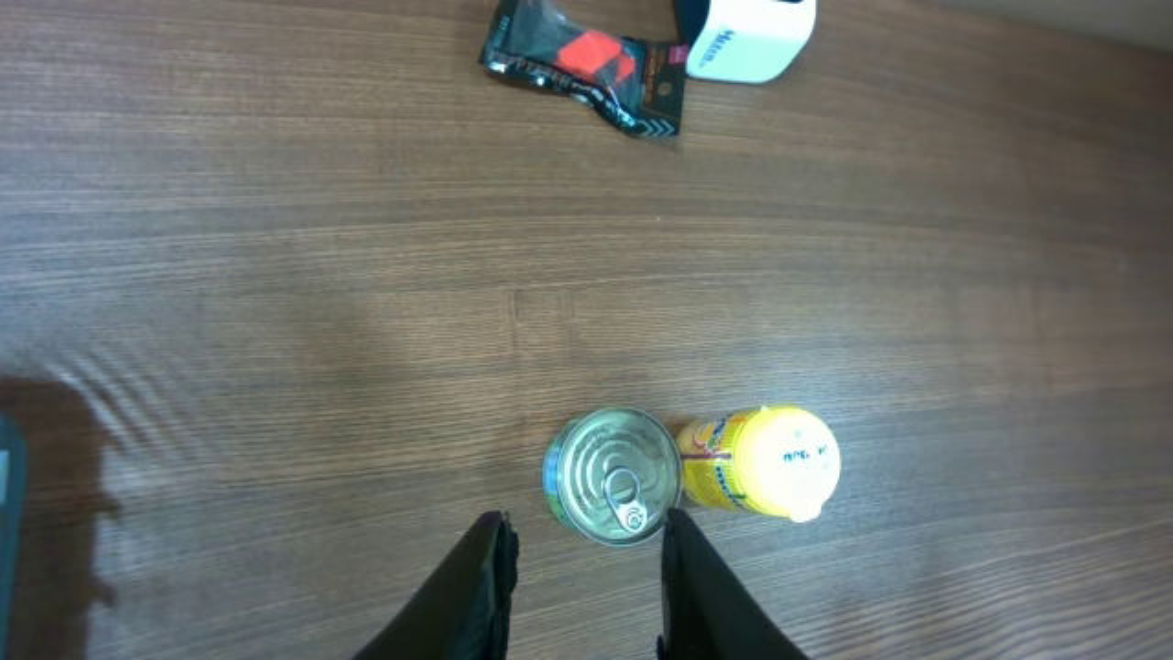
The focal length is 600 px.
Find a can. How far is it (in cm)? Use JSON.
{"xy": [613, 459], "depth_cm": 32.5}
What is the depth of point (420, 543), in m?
0.32
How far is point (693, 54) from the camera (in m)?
0.42
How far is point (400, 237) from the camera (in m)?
0.35
